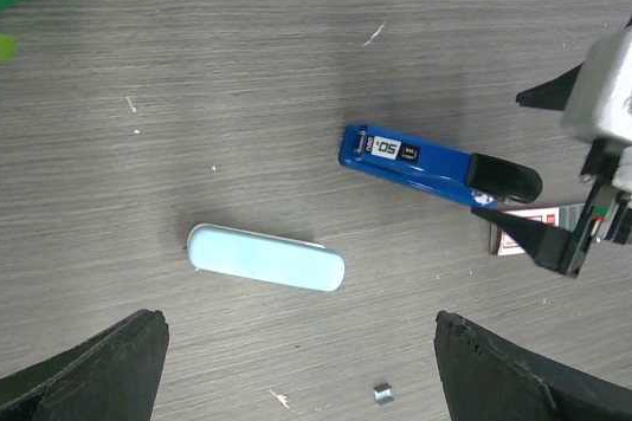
Depth to the stapler near [420, 164], please. Answer in centimeters. Tell me briefly.
About 33.2 cm.
